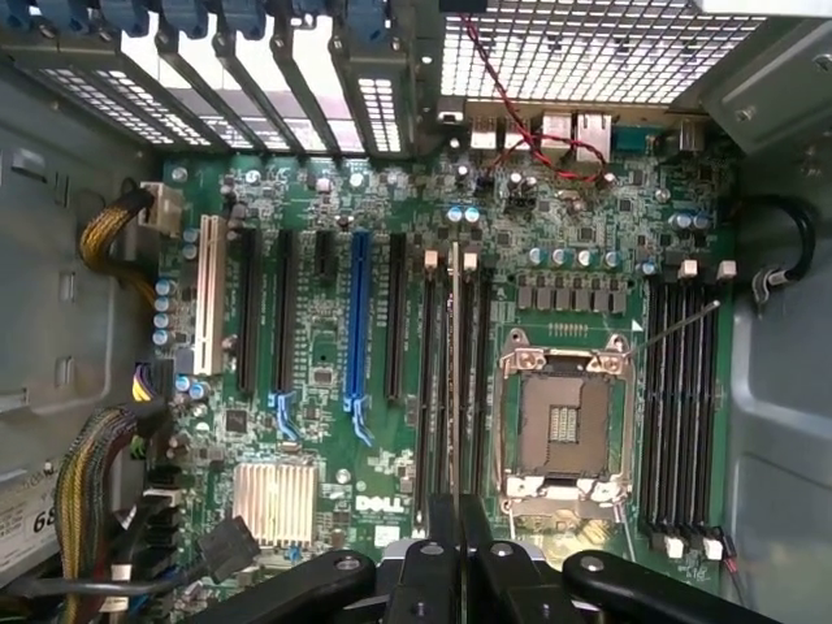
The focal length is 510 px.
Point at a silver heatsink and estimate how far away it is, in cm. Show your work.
Pixel: (276, 499)
Edges: (273, 545), (277, 462)
Span in pixels = √((277 - 273)² + (545 - 462)²) = 83 px
Actual span ≈ 4.6 cm
Distance = focal length · actual span / span in pixels = 510 · 4.6 / 83 = 28.3 cm
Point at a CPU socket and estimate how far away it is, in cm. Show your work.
Pixel: (566, 421)
Edges: (559, 508), (567, 348)
Span in pixels = √((567 - 559)² + (508 - 348)²) = 160 px
Actual span ≈ 8.7 cm
Distance = focal length · actual span / span in pixels = 510 · 8.7 / 160 = 27.7 cm
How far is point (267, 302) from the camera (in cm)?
28.7
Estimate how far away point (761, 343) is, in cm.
26.6
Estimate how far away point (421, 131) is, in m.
0.281
